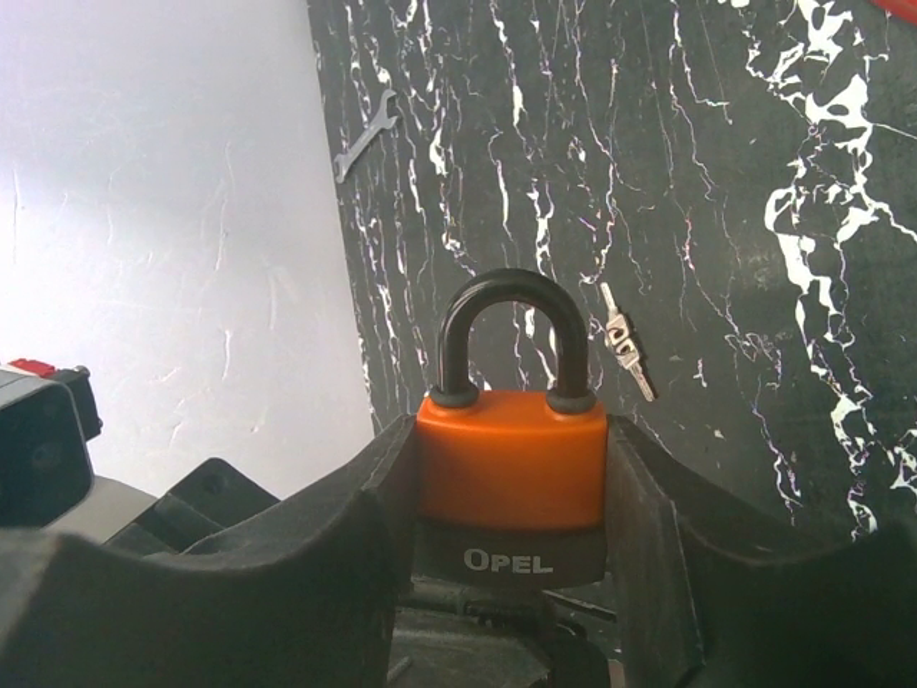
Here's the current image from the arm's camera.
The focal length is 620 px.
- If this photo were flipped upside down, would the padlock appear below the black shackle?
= no
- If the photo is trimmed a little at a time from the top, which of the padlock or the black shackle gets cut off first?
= the black shackle
